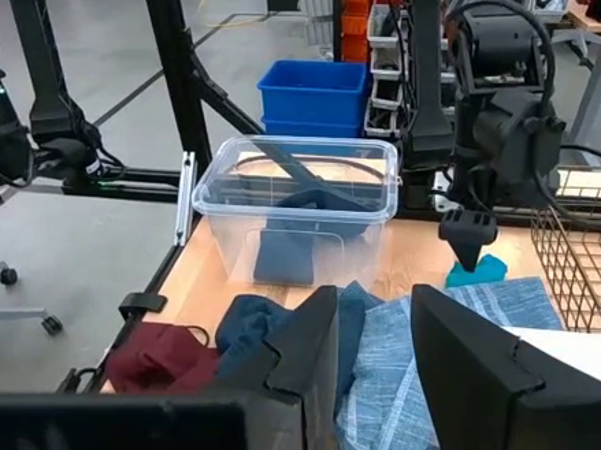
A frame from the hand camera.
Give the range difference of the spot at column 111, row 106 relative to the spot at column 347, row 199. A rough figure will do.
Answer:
My estimate is 255cm.
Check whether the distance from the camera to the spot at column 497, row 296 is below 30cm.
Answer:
no
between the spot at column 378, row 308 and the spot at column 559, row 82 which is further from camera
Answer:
The spot at column 559, row 82, by depth.
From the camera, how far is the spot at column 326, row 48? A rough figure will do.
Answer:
It's roughly 270cm from the lens.
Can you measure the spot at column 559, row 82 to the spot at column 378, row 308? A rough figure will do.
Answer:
Around 336cm, point to point.
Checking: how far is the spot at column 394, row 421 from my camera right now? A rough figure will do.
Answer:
40cm or so.
